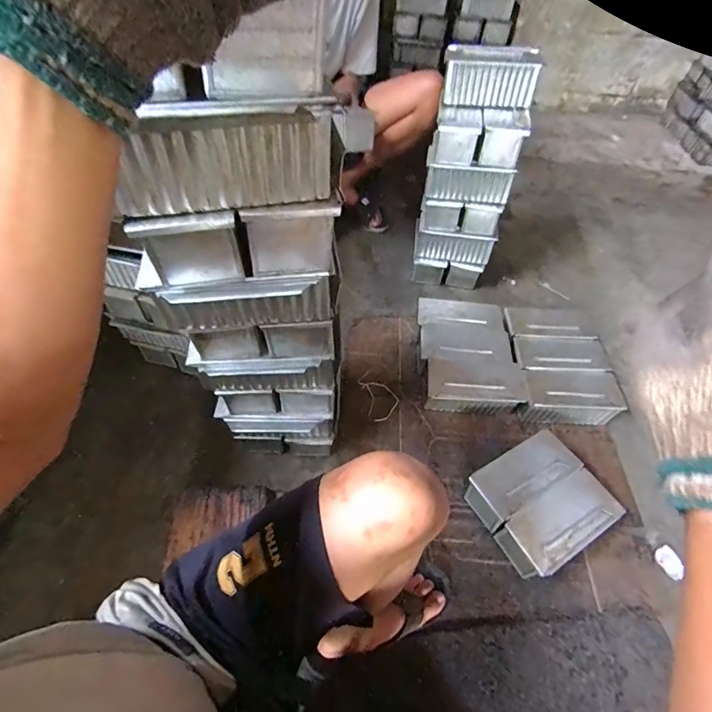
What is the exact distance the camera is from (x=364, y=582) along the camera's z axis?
1.288ft

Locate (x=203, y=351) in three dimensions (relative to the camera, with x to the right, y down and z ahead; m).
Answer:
(-0.211, -0.006, 0.557)

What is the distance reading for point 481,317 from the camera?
3.289ft

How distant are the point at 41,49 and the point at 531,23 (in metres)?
2.31

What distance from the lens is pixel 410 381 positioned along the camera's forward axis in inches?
38.07

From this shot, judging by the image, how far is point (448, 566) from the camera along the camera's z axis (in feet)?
2.34

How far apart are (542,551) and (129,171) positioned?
2.476ft

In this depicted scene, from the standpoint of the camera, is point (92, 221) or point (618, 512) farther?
point (618, 512)

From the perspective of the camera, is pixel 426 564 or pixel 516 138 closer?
pixel 426 564

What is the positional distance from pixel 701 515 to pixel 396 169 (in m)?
1.29

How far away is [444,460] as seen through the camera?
84.3cm

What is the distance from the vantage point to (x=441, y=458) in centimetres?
84.6

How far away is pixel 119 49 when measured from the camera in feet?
0.51

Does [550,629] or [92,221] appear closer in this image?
[92,221]

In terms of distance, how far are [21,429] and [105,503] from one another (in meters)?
0.68

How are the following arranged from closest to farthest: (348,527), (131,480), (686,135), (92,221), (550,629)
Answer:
(92,221), (348,527), (550,629), (131,480), (686,135)

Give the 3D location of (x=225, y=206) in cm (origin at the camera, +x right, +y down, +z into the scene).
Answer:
(-11.4, -13.1, 35.2)

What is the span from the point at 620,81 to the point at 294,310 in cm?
233.3

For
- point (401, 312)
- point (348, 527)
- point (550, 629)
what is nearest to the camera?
point (348, 527)

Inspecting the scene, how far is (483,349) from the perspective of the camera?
926mm

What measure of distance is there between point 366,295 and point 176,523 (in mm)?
759

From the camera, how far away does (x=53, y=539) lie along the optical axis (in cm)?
72.6

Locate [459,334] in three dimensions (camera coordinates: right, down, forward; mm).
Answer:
(245, -50, 958)
